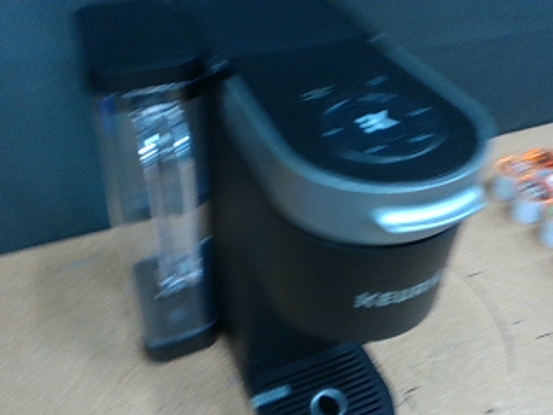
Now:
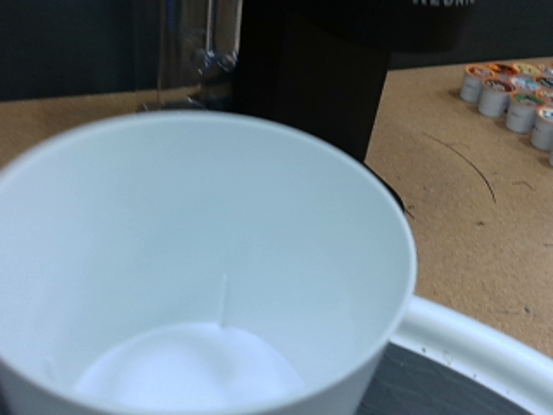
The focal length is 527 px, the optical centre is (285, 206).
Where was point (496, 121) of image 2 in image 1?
[533, 230]
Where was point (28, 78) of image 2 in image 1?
[25, 231]
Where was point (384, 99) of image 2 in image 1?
hidden
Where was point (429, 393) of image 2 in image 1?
out of view
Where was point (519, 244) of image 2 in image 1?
out of view
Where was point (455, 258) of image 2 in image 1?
out of view
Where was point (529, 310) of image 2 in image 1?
out of view
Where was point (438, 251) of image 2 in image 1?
out of view
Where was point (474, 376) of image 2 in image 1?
out of view
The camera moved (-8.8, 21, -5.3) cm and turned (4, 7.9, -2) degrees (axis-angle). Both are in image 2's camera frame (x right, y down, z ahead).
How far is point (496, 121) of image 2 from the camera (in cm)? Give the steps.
Match in image 1: (533, 230)
Lens distortion: small
Corrected for the turn = (533, 230) rotated by (-4, -7.9, 2) degrees = (449, 272)
Disparity in y = 272 - 121 = 151 px
Pixels from centre = 272 - 206 = 66 px
Depth = (focal length * move down - pixels from centre * move ahead) / disparity = (527 * 21 - 66 * (-5.3)) / 151 = (11067 - (-349.8)) / 151 = 11416.8 / 151 = 75.6 cm
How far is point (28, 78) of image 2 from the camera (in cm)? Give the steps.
Match in image 1: (25, 231)
Lens distortion: small
Corrected for the turn = (25, 231) rotated by (-4, -7.9, 2) degrees = (-76, 261)
Disparity in y = 261 - 78 = 183 px
Pixels from centre = 261 - 206 = 55 px
Depth = (focal length * move down - pixels from centre * move ahead) / disparity = (527 * 21 - 55 * (-5.3)) / 183 = (11067 - (-291.5)) / 183 = 11358.5 / 183 = 62.1 cm
